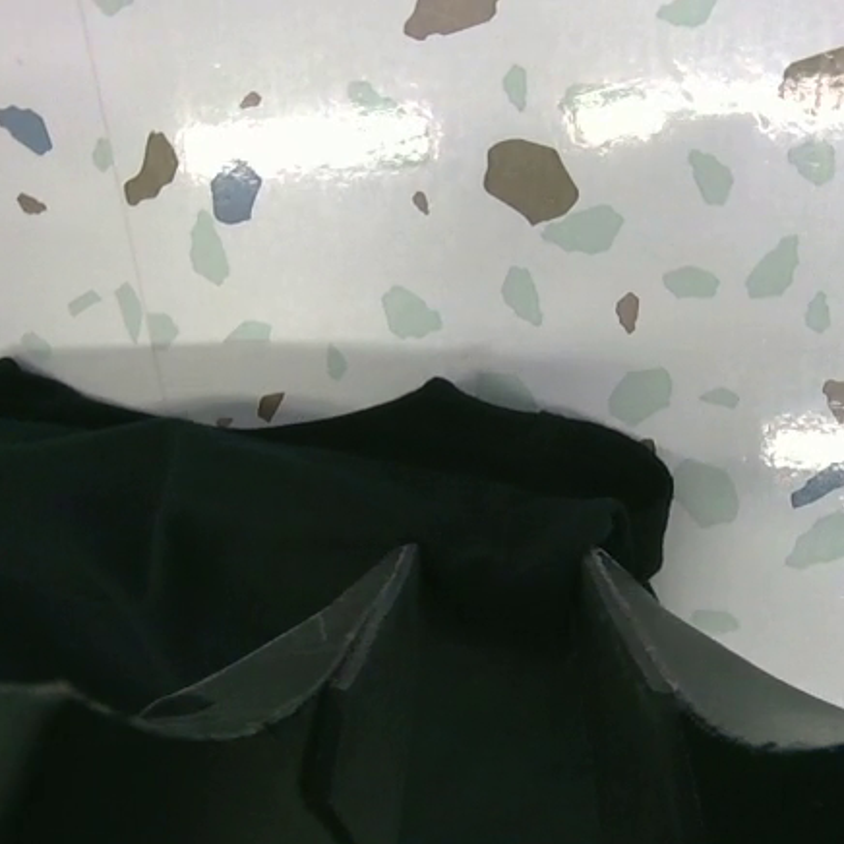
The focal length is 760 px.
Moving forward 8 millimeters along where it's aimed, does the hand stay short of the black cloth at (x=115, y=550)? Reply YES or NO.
YES
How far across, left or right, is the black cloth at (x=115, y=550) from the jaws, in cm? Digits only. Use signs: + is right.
-9.0
